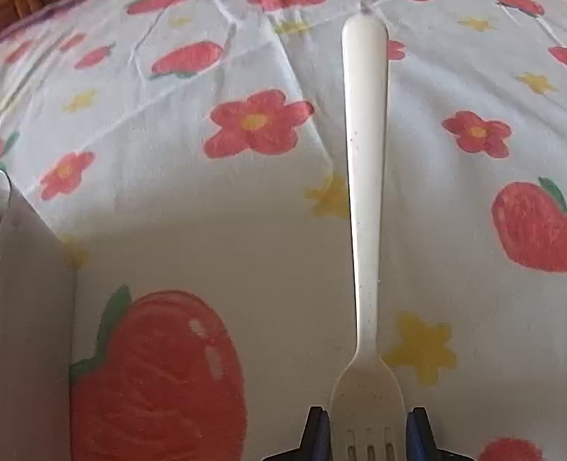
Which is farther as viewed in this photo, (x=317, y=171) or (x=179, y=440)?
(x=317, y=171)

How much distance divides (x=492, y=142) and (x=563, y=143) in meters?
0.041

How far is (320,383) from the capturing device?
0.129m

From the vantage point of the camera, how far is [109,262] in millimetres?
174

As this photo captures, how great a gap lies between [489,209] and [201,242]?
11.8 centimetres

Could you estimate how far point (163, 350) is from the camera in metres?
0.145

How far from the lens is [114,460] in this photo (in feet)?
0.402

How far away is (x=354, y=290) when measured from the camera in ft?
0.484

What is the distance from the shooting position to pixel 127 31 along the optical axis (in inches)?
12.96

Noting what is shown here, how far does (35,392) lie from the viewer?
0.118 m

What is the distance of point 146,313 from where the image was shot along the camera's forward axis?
6.12 inches

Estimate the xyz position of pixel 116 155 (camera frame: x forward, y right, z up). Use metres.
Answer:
(0.218, -0.090, 0.043)

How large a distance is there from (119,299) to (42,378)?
45mm

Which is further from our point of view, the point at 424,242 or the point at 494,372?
the point at 424,242

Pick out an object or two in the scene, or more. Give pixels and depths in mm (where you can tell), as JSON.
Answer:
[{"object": "white open box", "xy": [14, 369], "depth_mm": 110}, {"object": "white plastic fork", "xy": [365, 230]}]

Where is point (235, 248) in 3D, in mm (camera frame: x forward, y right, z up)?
(167, -19, -7)

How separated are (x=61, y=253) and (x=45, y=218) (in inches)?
1.92

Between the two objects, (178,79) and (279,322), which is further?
(178,79)
